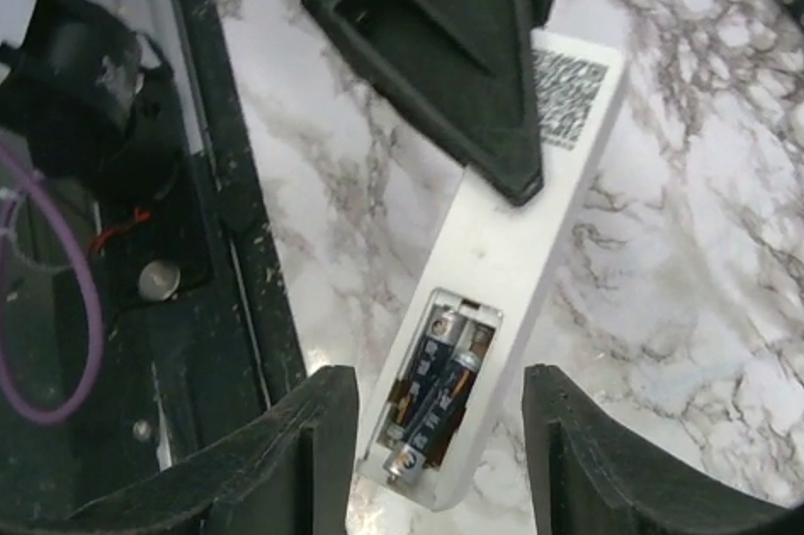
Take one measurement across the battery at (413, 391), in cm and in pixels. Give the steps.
Physical size ~ 4.2 cm
Edges: (391, 437), (454, 310)
Size in the image = sqrt((454 - 391)**2 + (437 - 310)**2) = 142 px
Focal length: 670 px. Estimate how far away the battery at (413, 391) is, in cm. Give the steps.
Distance = focal length * physical size / size in the image = 670 * 4.2 / 142 = 19.8 cm
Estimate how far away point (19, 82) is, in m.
0.341
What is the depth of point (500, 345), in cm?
19.4
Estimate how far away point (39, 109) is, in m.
0.359
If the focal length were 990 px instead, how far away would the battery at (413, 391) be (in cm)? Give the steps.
Distance = focal length * physical size / size in the image = 990 * 4.2 / 142 = 29.3 cm
